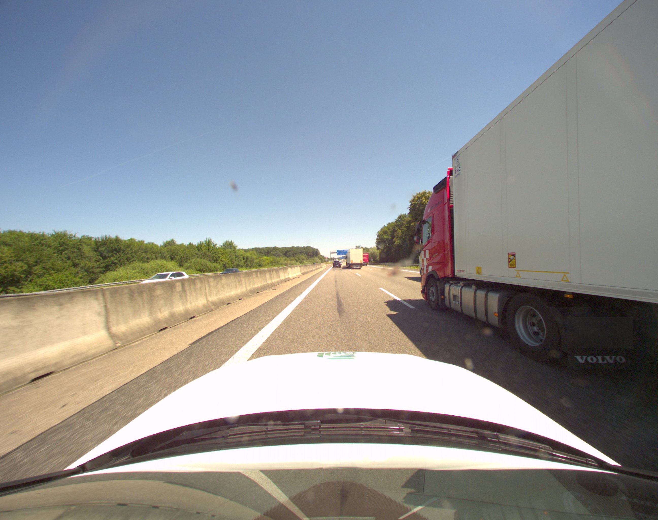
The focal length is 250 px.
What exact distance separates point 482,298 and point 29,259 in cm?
5454

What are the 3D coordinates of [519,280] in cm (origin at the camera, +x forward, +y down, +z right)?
(387, 34, 292)

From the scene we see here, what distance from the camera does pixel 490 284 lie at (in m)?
5.28

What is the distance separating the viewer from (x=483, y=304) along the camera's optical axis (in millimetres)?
4935

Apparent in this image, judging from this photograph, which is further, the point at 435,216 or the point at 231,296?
the point at 231,296

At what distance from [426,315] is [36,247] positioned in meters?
59.3

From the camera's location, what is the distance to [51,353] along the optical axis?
12.1 feet

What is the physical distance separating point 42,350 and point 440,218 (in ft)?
27.6

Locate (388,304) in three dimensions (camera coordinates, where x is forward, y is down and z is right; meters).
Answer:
(8.56, 1.56, 1.89)

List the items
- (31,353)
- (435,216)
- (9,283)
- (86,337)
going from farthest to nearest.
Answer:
1. (9,283)
2. (435,216)
3. (86,337)
4. (31,353)

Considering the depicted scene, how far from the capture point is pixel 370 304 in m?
8.65

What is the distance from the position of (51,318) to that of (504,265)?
728 centimetres

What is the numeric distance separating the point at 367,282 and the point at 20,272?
157ft

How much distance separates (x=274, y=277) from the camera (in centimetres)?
1721

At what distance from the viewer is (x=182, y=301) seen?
22.6 ft

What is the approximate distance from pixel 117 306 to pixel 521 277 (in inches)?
287

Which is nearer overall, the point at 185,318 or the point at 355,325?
the point at 355,325

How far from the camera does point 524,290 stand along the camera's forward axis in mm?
4326

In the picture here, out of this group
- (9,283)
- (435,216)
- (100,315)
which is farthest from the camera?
(9,283)

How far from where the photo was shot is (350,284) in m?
16.0

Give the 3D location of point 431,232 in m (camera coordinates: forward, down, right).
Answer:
(7.28, -0.75, 2.88)

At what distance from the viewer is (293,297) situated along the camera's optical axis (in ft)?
33.9

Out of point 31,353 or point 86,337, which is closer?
point 31,353
